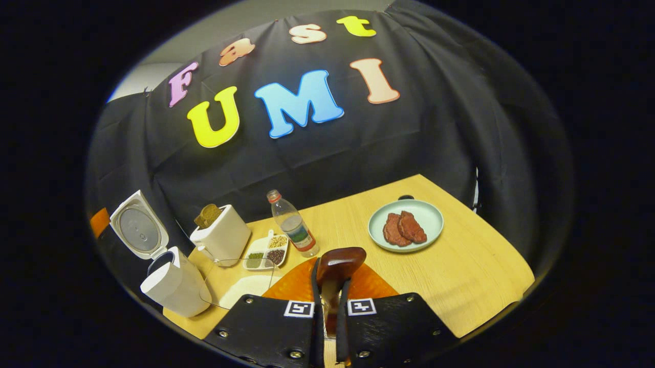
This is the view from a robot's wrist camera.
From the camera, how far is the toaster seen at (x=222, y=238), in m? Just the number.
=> 0.423
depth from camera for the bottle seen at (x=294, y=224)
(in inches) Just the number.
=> 14.3
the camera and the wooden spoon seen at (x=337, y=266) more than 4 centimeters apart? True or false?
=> true
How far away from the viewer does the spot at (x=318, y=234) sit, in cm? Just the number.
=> 49.6
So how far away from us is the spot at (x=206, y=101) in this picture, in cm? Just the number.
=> 54.8
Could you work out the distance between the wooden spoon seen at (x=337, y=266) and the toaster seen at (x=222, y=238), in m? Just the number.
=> 0.500
